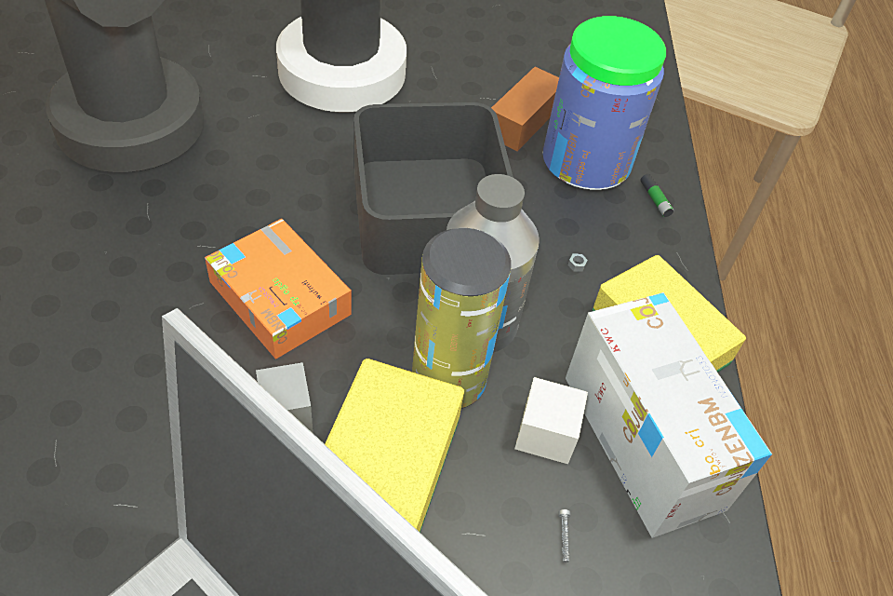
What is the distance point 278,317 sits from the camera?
0.587 meters

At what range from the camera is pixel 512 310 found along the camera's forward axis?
587mm

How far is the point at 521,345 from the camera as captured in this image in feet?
2.053

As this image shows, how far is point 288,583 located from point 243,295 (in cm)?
24.0

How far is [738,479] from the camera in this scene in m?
0.507

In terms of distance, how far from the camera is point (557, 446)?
553mm

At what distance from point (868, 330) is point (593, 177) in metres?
1.450

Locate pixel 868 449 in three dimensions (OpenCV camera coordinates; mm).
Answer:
(850, 305, 1701)

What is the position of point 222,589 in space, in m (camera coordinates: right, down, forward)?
(-0.128, 0.168, 0.485)

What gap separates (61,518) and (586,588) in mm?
323

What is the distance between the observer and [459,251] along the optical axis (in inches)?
19.61

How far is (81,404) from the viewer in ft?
1.855

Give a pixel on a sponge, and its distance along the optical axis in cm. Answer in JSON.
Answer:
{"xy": [397, 434], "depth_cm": 52.5}

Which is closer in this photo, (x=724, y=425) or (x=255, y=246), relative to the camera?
(x=724, y=425)

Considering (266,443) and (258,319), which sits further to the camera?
(258,319)

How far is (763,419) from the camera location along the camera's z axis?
1.725 m

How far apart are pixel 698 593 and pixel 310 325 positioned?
310mm

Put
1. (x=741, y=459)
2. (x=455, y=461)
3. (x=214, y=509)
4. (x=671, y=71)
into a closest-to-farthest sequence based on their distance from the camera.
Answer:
(x=214, y=509), (x=741, y=459), (x=455, y=461), (x=671, y=71)
